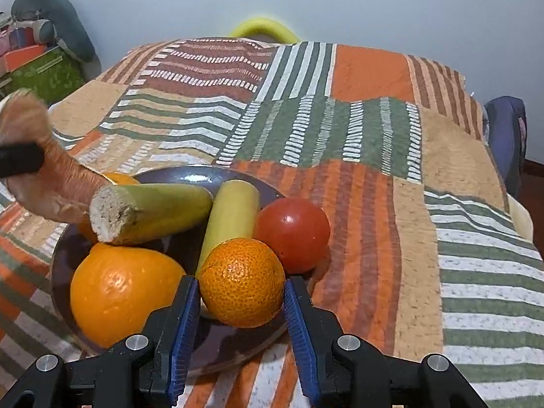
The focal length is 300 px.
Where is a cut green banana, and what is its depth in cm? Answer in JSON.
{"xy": [155, 214], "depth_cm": 16.3}
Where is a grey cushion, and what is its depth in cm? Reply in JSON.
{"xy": [52, 16], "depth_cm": 104.3}
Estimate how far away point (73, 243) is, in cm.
21.5
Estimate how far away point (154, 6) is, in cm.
108.9
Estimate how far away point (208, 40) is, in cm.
50.1
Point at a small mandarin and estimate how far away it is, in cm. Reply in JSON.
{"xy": [240, 283], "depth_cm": 11.0}
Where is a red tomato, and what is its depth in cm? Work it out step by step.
Location: (291, 231)
Opposite edges: (270, 203), (323, 263)
Size in the image = √((323 − 270)² + (263 − 203)²) = 80 px
Real size ≈ 5.0 cm
Distance = focal length × real size ÷ size in the image = 300 × 5.0 ÷ 80 = 18.8 cm
